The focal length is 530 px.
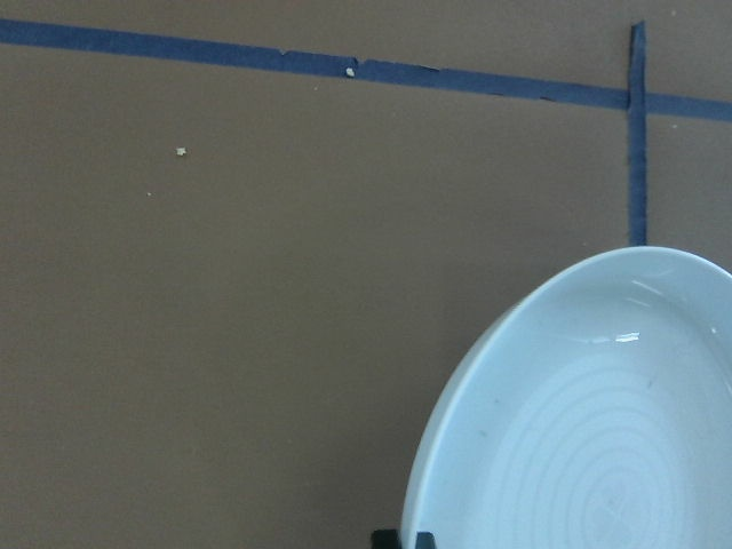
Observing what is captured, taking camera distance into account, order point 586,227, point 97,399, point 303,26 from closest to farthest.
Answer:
point 97,399 → point 303,26 → point 586,227

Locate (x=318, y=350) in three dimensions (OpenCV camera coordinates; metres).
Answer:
(-0.020, 0.030, 0.220)

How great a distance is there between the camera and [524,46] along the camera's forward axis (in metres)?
0.249

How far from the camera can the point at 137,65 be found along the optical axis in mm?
214

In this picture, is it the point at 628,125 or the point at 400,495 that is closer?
the point at 400,495

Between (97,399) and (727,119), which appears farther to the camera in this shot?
(727,119)

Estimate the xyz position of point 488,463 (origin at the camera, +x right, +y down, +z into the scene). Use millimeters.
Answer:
(42, 64, 182)

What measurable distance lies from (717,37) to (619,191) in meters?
0.103

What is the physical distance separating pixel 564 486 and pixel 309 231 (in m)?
0.138

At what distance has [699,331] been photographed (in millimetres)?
209

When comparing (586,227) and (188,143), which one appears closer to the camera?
(188,143)

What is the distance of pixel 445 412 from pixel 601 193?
148 millimetres

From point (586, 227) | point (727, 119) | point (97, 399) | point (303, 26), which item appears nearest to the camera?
point (97, 399)

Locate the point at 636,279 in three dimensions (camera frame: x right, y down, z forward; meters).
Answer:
(0.099, 0.001, 0.195)

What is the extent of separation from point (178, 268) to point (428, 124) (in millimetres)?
124

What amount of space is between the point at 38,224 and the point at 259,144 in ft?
0.296

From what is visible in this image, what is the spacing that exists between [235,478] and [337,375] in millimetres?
57

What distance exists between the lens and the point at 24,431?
19.8cm

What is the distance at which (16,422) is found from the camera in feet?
0.649

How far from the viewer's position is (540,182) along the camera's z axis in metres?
0.246

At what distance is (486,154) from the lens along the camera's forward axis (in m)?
0.242

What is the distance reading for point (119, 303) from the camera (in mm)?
208

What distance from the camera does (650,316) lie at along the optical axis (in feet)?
0.667
